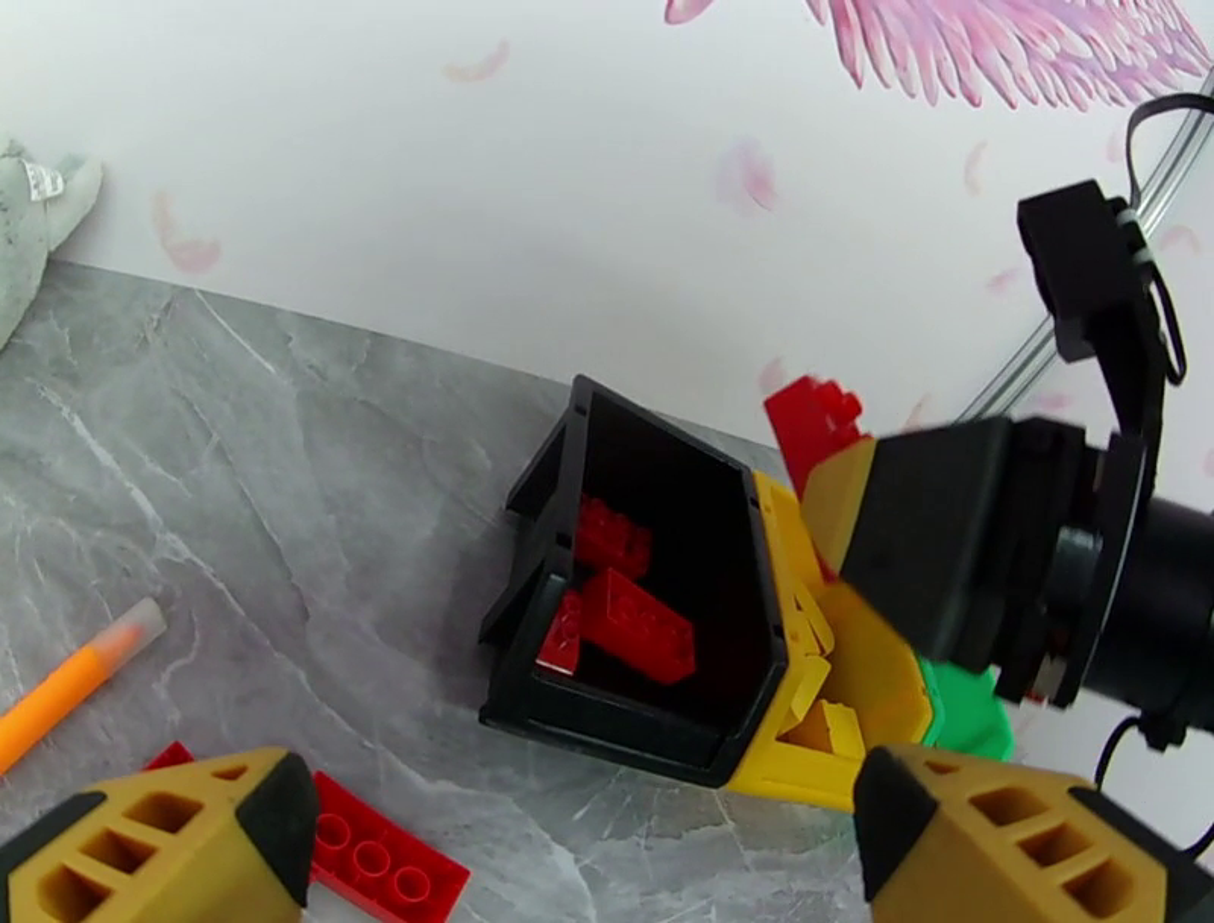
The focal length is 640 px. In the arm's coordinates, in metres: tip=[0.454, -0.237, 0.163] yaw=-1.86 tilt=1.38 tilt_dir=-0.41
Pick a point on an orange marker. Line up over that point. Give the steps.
Orange marker: pixel (90, 658)
Spot straight below the gripper: (382, 895)
Error right in the picture ~ -0.123 m
Error up in the picture ~ 0.047 m
Picture right, in the arm's axes = (cos(yaw), sin(yaw)) = (cos(-1.86), sin(-1.86)) = (-0.285, -0.958)
Picture up, in the arm's axes = (-sin(yaw), cos(yaw)) = (0.958, -0.285)
Move = error right * picture right + error up * picture up = -0.123 * (-0.285, -0.958) + 0.047 * (0.958, -0.285) = (0.080, 0.104) m
New position = tip + move = (0.454, -0.237) + (0.080, 0.104) = (0.534, -0.133) m
Distance to move = sqrt(0.080**2 + 0.104**2) = 0.131 m
Lined up before moving (within 0.02 m)? 0.131 >= 0.02, so no
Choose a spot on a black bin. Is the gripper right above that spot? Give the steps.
Black bin: pixel (613, 450)
Spot straight below the gripper: (382, 895)
Error right in the picture ~ 0.075 m
Error up in the picture ~ 0.243 m
Picture right, in the arm's axes = (cos(yaw), sin(yaw)) = (cos(-1.86), sin(-1.86)) = (-0.285, -0.958)
Picture up, in the arm's axes = (-sin(yaw), cos(yaw)) = (0.958, -0.285)
Move = error right * picture right + error up * picture up = 0.075 * (-0.285, -0.958) + 0.243 * (0.958, -0.285) = (0.211, -0.141) m
New position = tip + move = (0.454, -0.237) + (0.211, -0.141) = (0.665, -0.378) m
Distance to move = sqrt(0.211**2 + (-0.141)**2) = 0.254 m
Lined up (within 0.02 m)? 0.254 >= 0.02, so no
